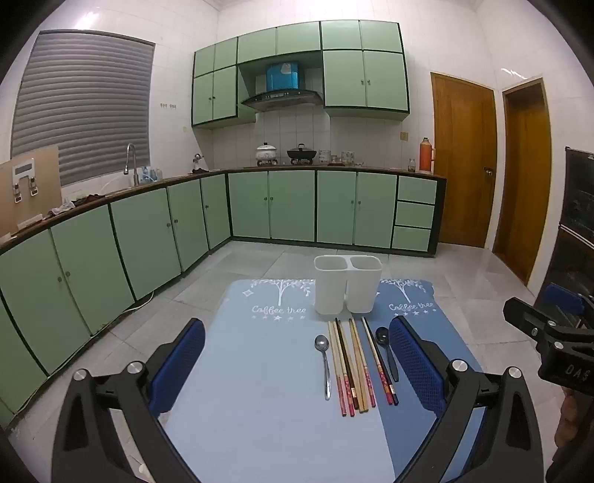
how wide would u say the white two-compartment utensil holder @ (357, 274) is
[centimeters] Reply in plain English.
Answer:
The white two-compartment utensil holder @ (357, 274) measures 14.3 cm across.
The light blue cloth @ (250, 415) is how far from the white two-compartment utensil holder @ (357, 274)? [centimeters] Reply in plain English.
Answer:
As the crow flies, the white two-compartment utensil holder @ (357, 274) to the light blue cloth @ (250, 415) is 34.5 cm.
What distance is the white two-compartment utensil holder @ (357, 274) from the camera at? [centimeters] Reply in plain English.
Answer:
The z-distance from the camera to the white two-compartment utensil holder @ (357, 274) is 47.4 cm.
